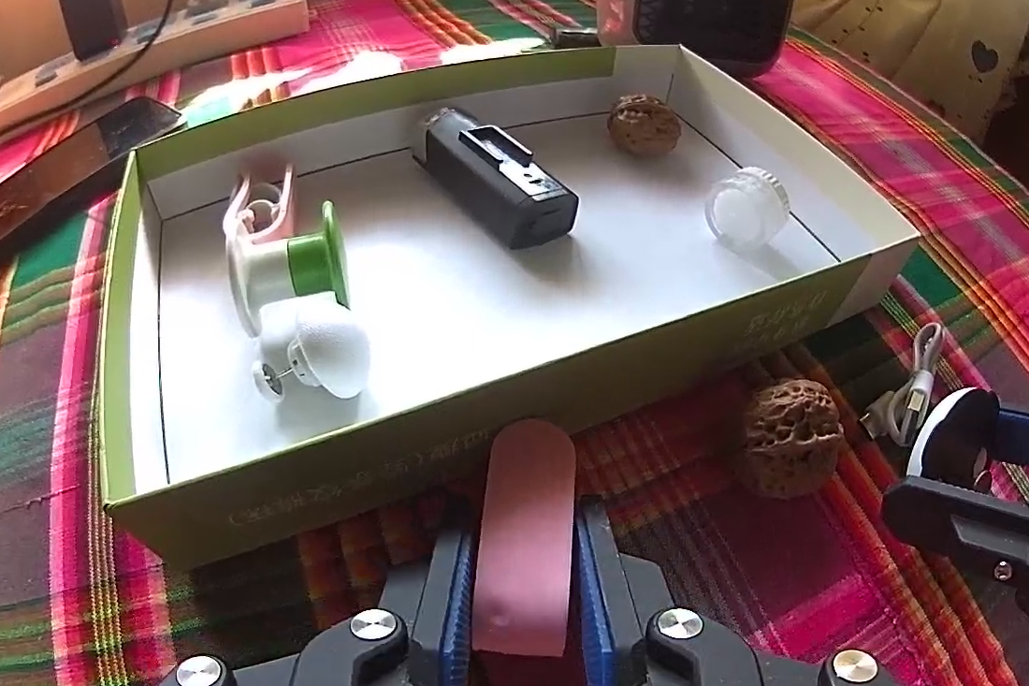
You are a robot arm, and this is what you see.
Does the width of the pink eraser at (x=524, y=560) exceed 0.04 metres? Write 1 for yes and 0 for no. 0
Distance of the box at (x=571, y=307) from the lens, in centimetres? 17.2 centimetres
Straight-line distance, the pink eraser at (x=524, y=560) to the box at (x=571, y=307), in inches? 3.5 inches
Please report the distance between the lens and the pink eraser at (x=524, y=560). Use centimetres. 10.2 centimetres
